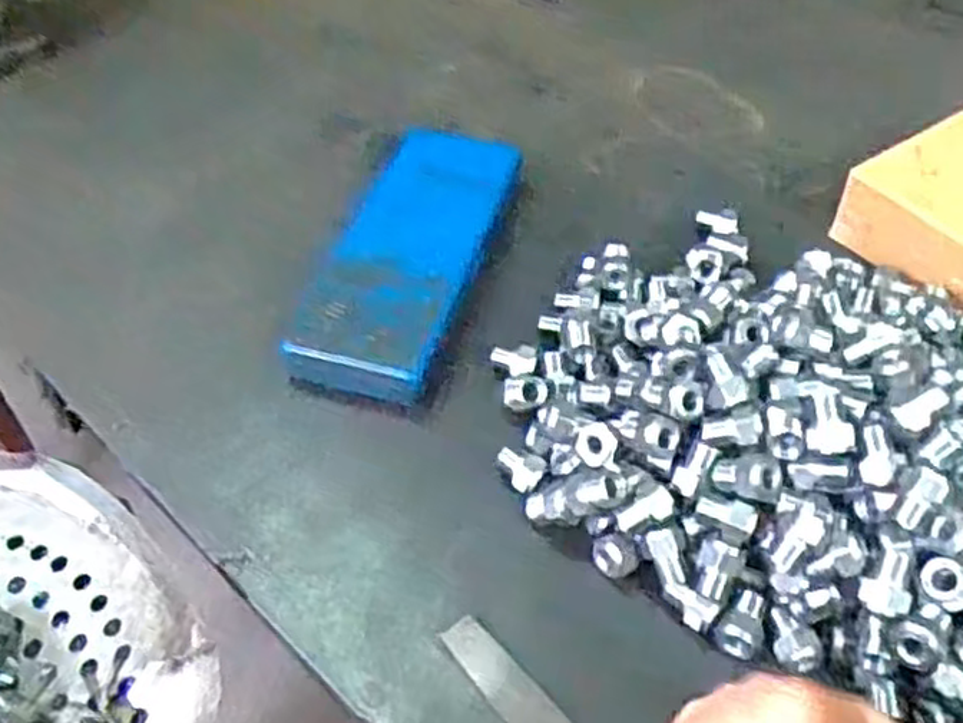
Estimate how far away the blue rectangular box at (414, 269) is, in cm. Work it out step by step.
Edge pixels: (459, 135), (341, 393)
Actual span ≈ 18.5 cm
Span in pixels = √((459 - 341)² + (393 - 135)²) = 284 px
Focal length ≈ 970 px
Distance = focal length × actual span / span in pixels = 970 × 18.5 / 284 = 63.2 cm
